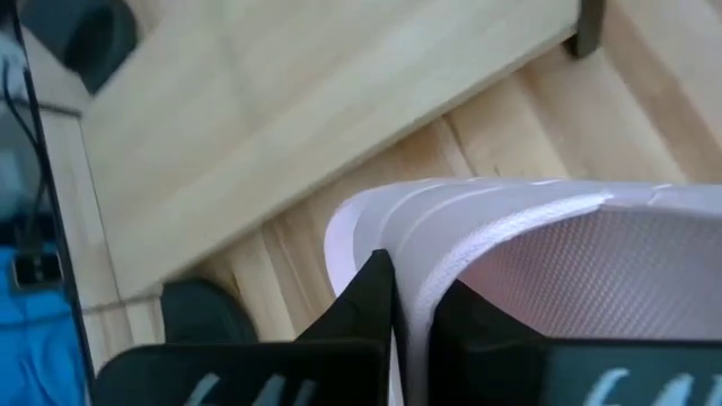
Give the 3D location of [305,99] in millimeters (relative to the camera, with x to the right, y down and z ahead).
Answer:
(-42, -69, 241)

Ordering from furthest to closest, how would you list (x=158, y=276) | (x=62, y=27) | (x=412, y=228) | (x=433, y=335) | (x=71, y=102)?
(x=71, y=102)
(x=62, y=27)
(x=158, y=276)
(x=412, y=228)
(x=433, y=335)

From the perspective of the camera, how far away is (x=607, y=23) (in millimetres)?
198

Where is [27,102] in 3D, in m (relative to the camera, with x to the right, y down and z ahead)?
(-0.516, -0.154, 0.549)

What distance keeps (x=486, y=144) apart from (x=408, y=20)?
3.41 inches

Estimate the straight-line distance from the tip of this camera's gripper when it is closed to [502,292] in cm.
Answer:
4.4

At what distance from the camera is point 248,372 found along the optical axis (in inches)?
1.40

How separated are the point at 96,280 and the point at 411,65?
45.9 cm

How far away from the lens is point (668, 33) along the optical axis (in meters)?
0.185

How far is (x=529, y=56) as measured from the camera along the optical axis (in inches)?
7.31

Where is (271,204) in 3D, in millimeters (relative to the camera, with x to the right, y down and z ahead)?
(-67, 1, 251)

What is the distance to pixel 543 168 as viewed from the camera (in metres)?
0.212

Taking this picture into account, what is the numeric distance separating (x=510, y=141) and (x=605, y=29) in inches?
2.99

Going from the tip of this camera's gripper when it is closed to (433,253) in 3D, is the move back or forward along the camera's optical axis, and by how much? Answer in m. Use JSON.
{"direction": "back", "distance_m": 0.030}

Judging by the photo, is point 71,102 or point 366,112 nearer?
point 366,112

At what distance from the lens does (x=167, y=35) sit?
0.309 meters

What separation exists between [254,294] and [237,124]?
0.146 metres

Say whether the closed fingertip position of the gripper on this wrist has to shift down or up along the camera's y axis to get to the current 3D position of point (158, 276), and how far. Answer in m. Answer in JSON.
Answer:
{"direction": "down", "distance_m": 0.044}

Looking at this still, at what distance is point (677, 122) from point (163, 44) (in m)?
0.369

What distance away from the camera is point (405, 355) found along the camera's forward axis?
0.255ft

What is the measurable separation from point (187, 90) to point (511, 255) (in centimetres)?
28.3

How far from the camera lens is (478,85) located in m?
0.193

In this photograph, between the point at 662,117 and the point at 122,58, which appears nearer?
the point at 662,117

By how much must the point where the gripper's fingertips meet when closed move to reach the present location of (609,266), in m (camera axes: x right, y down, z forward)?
(0.064, 0.001, 0.003)

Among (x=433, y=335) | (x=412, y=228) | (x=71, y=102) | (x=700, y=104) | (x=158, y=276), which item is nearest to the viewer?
(x=433, y=335)

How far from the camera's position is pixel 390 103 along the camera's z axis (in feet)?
0.695
